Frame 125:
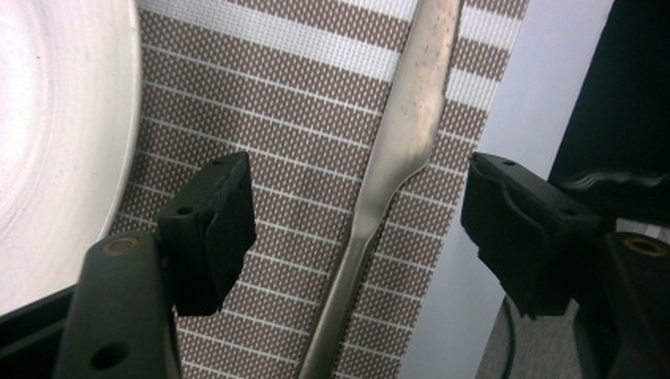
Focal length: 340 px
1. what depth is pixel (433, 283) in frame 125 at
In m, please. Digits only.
0.139
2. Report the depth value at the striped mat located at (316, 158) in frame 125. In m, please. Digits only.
0.134
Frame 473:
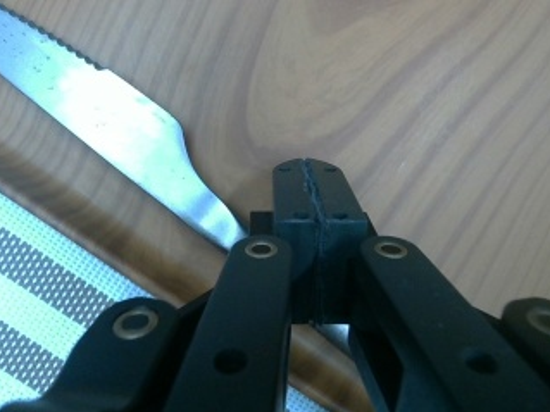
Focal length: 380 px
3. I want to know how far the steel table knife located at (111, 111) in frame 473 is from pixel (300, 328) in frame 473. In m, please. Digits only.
0.083
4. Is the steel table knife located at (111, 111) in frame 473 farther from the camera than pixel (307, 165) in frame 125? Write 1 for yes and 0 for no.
0
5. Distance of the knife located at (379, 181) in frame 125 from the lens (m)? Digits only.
0.131
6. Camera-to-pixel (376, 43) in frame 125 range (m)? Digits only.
0.129
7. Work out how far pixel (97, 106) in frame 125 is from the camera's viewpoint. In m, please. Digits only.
0.103
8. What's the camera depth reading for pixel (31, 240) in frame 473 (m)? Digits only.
0.110
